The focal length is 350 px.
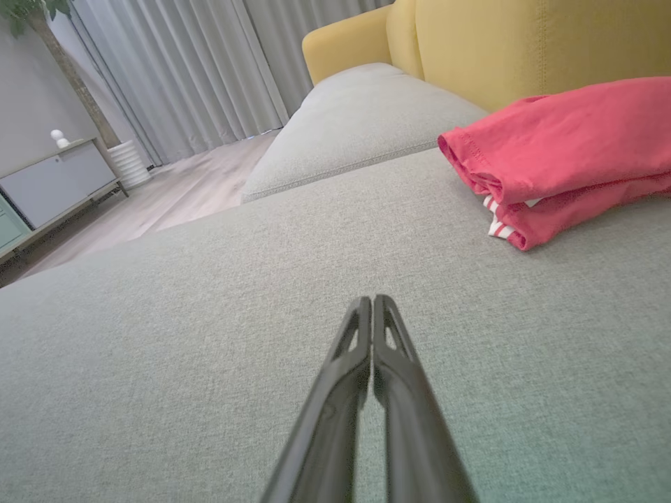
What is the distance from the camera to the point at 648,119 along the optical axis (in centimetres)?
21.3

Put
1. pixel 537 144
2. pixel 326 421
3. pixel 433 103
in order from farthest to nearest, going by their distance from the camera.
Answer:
pixel 433 103
pixel 537 144
pixel 326 421

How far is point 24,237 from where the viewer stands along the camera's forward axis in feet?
6.909

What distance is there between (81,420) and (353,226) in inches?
9.36

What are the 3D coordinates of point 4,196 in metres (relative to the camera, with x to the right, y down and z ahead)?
(-1.857, -0.307, 2.061)

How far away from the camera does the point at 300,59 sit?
11.264ft

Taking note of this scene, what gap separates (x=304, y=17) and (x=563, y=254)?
3756mm

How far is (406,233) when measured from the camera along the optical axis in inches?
10.80

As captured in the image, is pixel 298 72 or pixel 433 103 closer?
pixel 433 103

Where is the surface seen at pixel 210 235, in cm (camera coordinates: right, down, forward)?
(-13.9, -1.8, 40.3)

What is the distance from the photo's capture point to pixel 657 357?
14.0 centimetres

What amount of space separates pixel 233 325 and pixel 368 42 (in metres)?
2.798

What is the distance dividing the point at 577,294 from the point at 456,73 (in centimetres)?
96.4

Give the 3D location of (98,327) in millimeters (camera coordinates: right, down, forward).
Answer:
(-202, 66, 305)

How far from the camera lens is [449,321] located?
19.1 centimetres

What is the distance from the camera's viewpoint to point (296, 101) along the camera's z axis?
359.4cm

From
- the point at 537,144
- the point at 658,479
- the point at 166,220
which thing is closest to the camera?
the point at 658,479

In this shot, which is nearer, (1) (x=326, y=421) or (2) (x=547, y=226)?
(1) (x=326, y=421)

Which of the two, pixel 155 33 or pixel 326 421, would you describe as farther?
pixel 155 33

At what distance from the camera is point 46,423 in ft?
0.761

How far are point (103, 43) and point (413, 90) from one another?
12.284 feet

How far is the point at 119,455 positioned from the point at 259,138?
355.6 centimetres

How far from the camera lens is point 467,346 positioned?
175 millimetres
